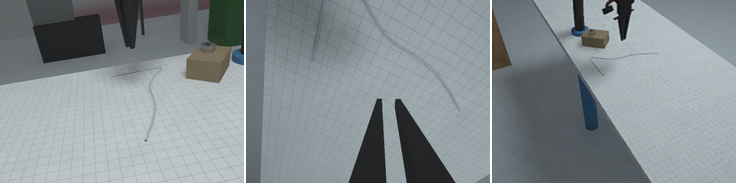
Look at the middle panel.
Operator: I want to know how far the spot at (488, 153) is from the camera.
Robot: About 11.0 inches.
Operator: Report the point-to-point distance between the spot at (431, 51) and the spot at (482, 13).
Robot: It comes to 3.1 inches.
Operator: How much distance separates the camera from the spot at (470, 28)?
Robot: Roughly 6.6 inches.
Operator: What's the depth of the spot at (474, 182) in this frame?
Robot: It's about 13.4 inches away.
